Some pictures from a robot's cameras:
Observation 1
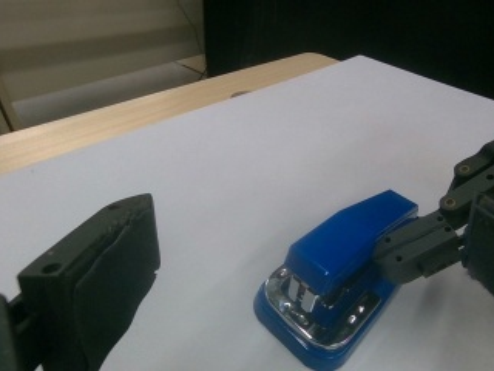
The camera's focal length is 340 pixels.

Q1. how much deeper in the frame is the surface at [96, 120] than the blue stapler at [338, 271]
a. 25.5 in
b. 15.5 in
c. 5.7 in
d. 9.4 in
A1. d

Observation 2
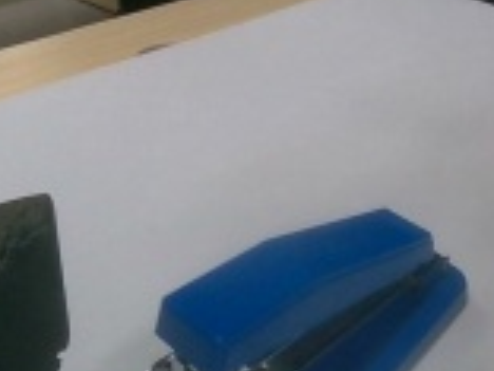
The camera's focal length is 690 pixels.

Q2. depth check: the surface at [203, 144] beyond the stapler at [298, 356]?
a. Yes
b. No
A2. a

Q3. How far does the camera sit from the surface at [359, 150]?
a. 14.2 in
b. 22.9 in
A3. a

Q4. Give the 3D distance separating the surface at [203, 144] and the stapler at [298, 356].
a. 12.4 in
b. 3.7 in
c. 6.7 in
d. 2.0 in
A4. c

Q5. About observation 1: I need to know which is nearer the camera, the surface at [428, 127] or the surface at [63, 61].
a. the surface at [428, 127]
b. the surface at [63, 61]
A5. a

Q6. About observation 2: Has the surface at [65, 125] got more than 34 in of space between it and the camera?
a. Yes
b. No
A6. b

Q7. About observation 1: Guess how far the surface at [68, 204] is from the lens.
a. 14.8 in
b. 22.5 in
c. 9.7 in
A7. c

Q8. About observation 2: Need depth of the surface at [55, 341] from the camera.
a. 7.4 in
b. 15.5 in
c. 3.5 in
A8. c

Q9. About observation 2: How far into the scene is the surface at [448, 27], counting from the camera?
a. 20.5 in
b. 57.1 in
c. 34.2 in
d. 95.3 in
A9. a

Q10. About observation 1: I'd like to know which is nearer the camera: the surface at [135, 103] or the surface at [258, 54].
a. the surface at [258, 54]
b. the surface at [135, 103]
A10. b

